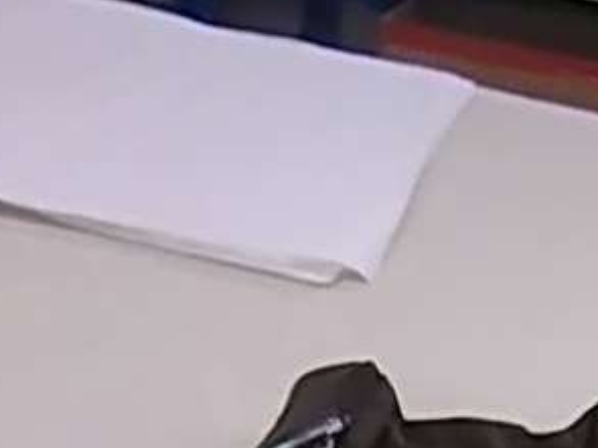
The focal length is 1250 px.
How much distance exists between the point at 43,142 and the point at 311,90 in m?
0.294

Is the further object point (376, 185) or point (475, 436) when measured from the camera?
point (376, 185)

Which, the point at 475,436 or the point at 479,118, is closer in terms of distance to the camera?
the point at 475,436

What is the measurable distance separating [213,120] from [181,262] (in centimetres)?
38.7

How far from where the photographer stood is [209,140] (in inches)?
54.52

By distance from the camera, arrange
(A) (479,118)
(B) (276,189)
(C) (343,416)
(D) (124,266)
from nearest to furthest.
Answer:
(C) (343,416), (D) (124,266), (A) (479,118), (B) (276,189)

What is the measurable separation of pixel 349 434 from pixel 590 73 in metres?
1.626

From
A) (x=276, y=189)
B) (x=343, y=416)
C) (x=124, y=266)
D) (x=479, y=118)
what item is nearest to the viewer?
(x=343, y=416)

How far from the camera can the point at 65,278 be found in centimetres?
104.0

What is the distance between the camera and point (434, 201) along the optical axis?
1091mm

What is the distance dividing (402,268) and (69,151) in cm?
48.3

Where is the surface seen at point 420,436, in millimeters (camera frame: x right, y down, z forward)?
(70, 122, 723)

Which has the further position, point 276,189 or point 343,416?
point 276,189

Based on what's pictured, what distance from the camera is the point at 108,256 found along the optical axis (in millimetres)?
1014

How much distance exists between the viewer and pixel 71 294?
1040mm

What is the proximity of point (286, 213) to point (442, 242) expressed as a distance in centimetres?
47.2

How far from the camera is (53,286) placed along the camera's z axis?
1044 millimetres

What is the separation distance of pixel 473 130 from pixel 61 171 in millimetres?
452

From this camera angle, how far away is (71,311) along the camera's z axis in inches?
41.40

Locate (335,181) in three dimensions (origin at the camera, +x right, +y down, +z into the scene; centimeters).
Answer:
(4.4, -5.1, 148.3)

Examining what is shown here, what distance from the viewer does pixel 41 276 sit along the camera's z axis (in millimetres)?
1050

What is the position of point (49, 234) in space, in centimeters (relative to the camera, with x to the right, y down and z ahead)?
(-20.2, 0.8, 103.4)

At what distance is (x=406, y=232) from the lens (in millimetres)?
1054
